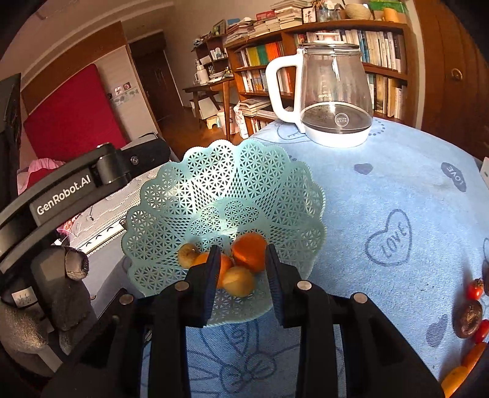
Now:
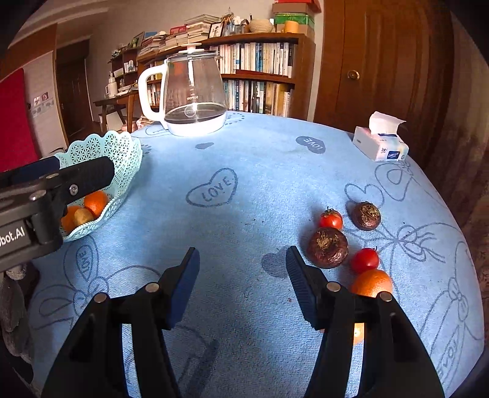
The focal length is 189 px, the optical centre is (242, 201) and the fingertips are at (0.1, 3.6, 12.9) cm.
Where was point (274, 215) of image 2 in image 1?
[440, 279]
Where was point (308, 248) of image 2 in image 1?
[458, 320]
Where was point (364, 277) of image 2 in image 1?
out of view
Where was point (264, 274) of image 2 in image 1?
[426, 344]
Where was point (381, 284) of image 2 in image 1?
out of view
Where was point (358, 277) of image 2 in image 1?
out of view
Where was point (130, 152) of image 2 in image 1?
[288, 176]
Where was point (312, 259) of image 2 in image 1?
[458, 332]
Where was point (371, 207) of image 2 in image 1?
out of view
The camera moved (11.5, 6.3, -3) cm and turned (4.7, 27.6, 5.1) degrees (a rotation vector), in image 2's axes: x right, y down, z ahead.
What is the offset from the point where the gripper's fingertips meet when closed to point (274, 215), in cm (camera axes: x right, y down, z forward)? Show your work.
In image 1: (440, 279)
Lens distortion: too large to triangulate
Depth by eye ≈ 21.2 cm
Right of the camera = (x - centre x) · depth / focal length = (274 - 242) · 21.2 / 189 = 3.6 cm
Down from the camera = (y - centre y) · depth / focal length = (215 - 201) · 21.2 / 189 = 1.6 cm
Offset = (right, down, depth) - fingertips = (3.6, 1.6, 21.2) - (0.1, 3.6, 12.9) = (3.5, -2.0, 8.3) cm
Is that point where the fingertips would close? no
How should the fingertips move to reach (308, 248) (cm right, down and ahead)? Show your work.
In image 1: (458, 320)
Lens distortion: too large to triangulate
Depth by eye ≈ 16.5 cm
Right of the camera ≈ 6.1 cm
Down from the camera ≈ 4.4 cm
Offset = (right, down, depth) - fingertips = (6.1, 4.4, 16.5) - (0.1, 3.6, 12.9) = (6.0, 0.8, 3.6) cm
Is that point where the fingertips would close? no
